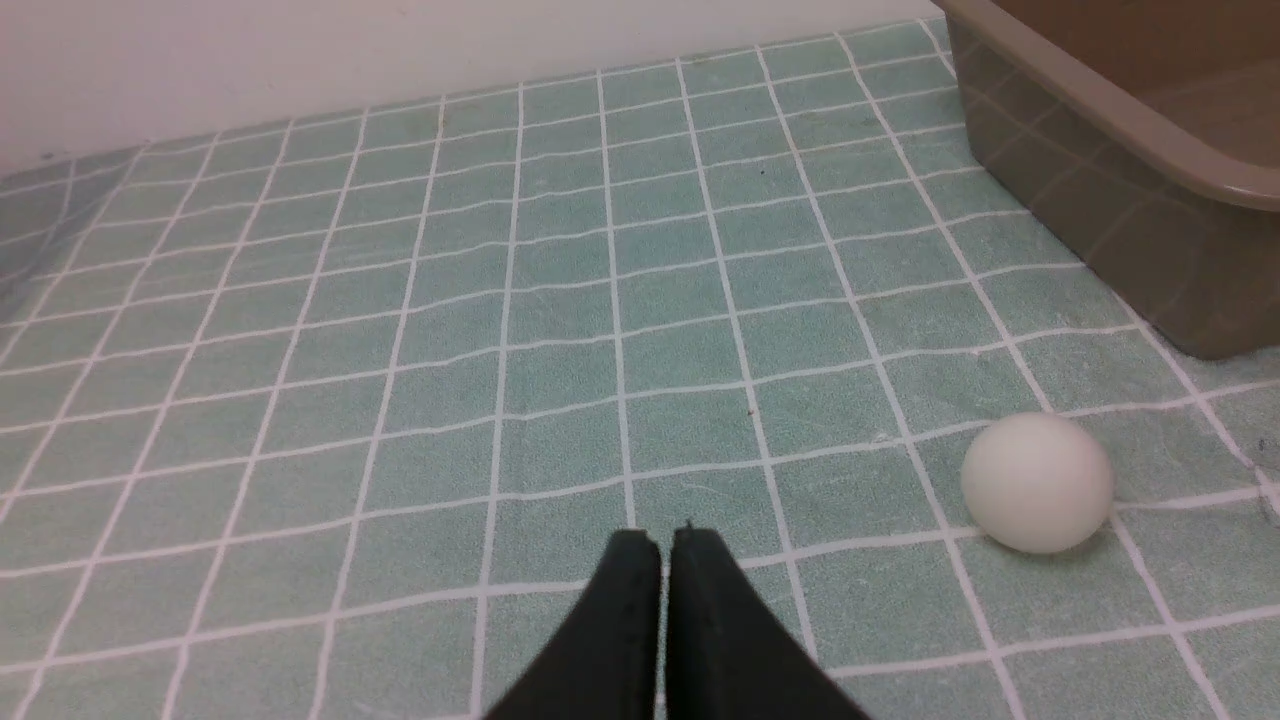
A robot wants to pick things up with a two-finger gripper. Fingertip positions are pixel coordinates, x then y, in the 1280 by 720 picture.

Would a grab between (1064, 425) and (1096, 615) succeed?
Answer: Yes

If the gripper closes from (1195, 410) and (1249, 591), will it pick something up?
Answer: No

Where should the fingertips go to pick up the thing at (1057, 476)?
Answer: [[923, 480], [1147, 536]]

